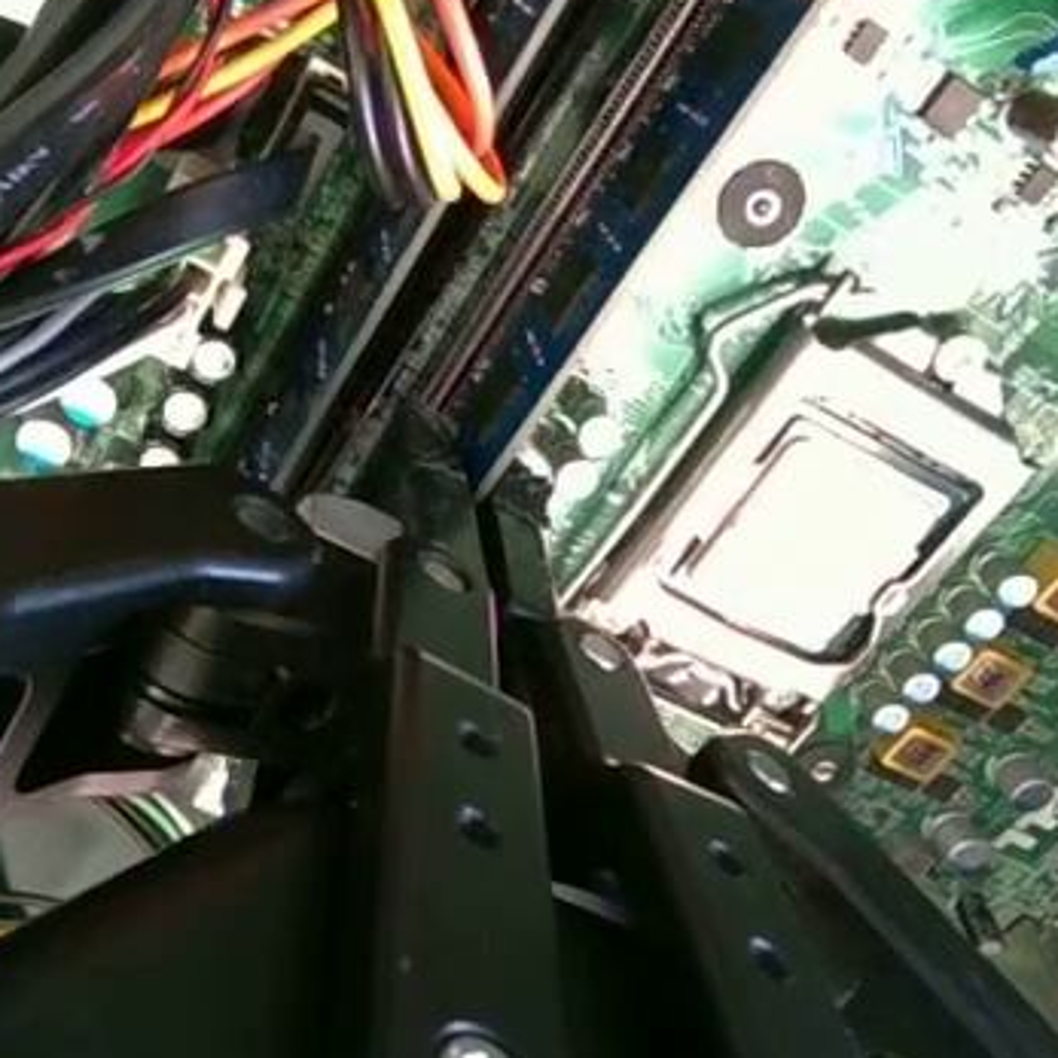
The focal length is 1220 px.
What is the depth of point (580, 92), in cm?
15.0
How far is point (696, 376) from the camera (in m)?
0.17
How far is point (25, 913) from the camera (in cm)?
24.5
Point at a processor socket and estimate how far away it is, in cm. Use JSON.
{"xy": [839, 483], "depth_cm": 18.0}
